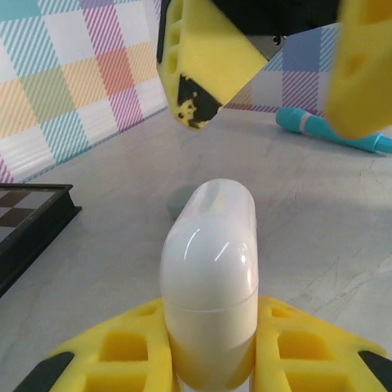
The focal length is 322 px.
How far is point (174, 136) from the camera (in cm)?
68.8
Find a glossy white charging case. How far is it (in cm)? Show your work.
Pixel: (207, 270)
Opposite edges: (160, 285), (258, 285)
Size in pixels = 258 - 160 = 98 px
Real size: about 2.0 cm
Depth = focal length * real size / size in pixels = 322 * 2.0 / 98 = 6.6 cm
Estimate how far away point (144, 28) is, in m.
0.785
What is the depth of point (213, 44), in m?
0.149
